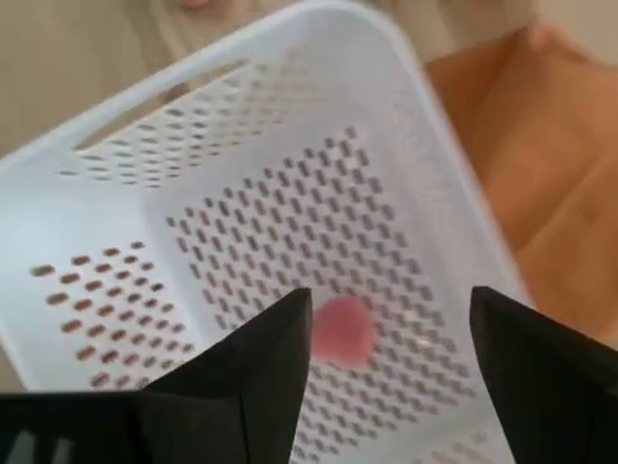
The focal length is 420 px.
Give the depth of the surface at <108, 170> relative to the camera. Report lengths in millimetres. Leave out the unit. 165
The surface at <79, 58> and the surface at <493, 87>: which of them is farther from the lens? surface at <79, 58>
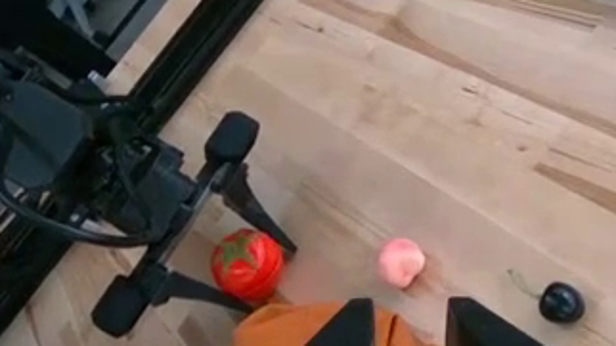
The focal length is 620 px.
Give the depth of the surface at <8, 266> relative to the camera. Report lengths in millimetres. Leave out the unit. 683
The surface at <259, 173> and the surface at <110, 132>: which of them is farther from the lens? surface at <259, 173>
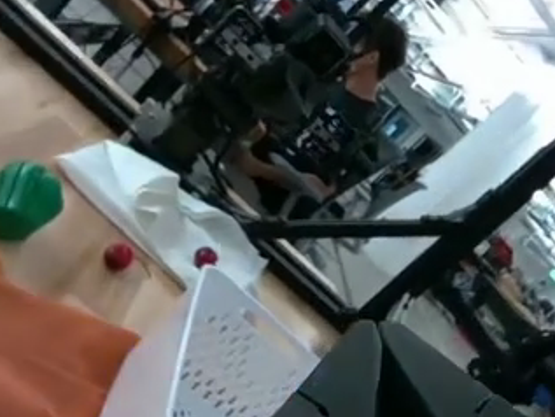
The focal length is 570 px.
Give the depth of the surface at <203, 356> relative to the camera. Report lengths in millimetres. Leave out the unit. 400
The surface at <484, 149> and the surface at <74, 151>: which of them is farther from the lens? surface at <484, 149>
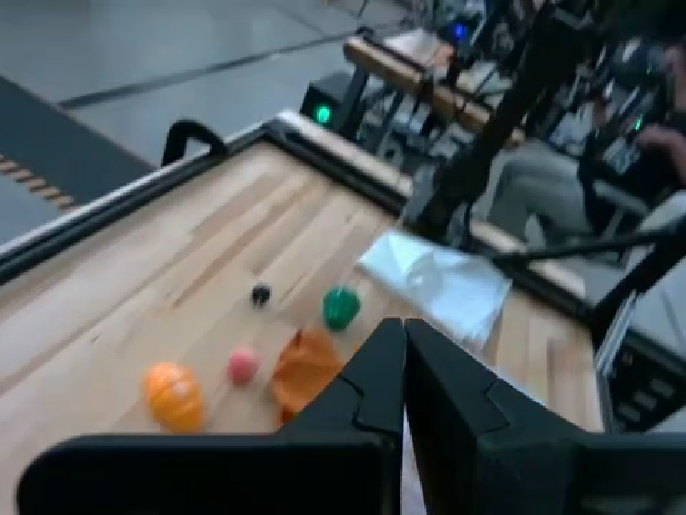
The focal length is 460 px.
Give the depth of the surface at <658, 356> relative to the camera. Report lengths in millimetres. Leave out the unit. 844
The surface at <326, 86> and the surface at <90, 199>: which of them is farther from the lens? surface at <326, 86>
